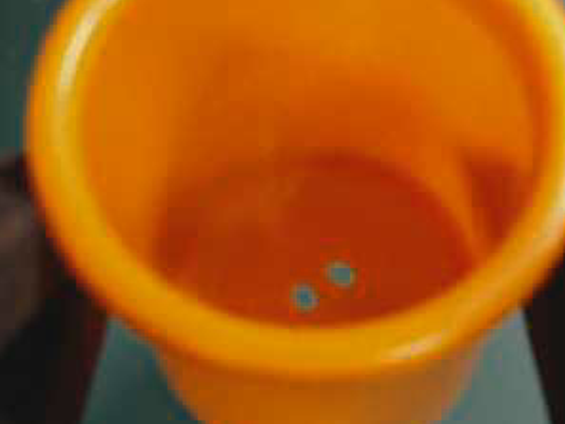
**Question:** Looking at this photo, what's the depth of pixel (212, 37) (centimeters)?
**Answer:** 13.8 cm

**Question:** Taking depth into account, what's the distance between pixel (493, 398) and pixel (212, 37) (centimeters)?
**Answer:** 7.5 cm

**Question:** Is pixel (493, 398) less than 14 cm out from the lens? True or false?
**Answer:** false

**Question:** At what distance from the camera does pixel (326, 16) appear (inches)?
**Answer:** 5.5 in

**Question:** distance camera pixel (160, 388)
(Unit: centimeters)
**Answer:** 18.5 cm

